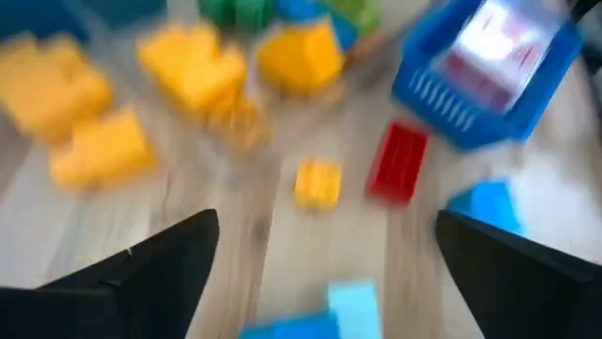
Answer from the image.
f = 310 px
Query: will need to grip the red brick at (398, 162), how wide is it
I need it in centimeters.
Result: 3.5 cm
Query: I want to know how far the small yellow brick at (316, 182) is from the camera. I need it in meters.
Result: 0.220 m
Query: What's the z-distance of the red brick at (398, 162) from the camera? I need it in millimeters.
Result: 239 mm
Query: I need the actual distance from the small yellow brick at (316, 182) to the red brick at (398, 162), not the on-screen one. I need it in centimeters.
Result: 6.9 cm
